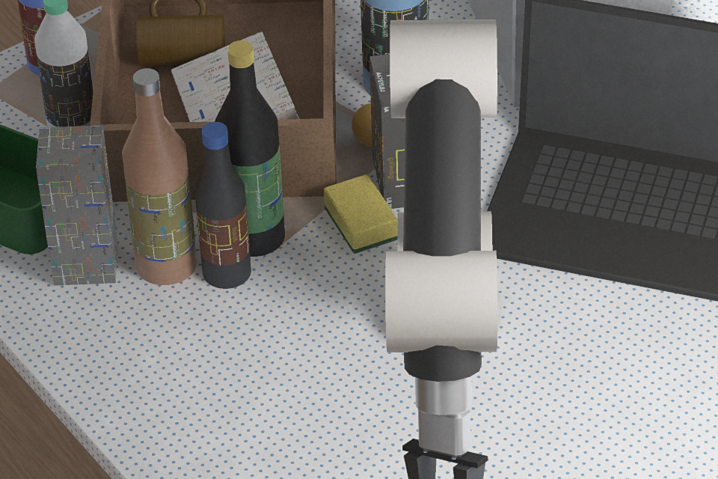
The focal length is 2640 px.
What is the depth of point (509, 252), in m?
3.24
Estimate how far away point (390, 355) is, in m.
3.13
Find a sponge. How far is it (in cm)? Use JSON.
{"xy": [360, 213], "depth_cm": 326.1}
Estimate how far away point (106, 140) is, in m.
3.27
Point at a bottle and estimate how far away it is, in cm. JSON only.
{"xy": [63, 67], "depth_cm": 335.1}
